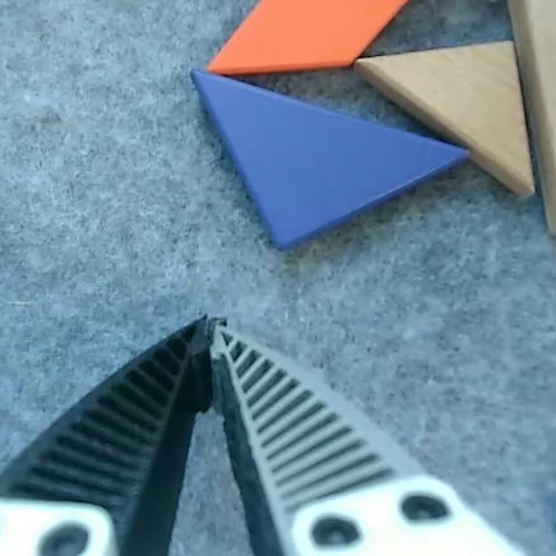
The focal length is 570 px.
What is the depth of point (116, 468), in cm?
8.6
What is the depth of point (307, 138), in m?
0.13
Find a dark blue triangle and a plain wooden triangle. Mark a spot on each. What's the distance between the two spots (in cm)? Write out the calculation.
Dark blue triangle: pixel (328, 161), depth ≈ 12.6 cm
Plain wooden triangle: pixel (466, 97), depth ≈ 12.5 cm
Offset in the image plane ≈ 3.2 cm
Depth offset = 12.6 − 12.5 = 0.1 cm
Total distance = √(offset in the image plane² + depth offset²) = √(3.2² + 0.1²) = 3.2 cm
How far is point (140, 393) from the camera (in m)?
0.10
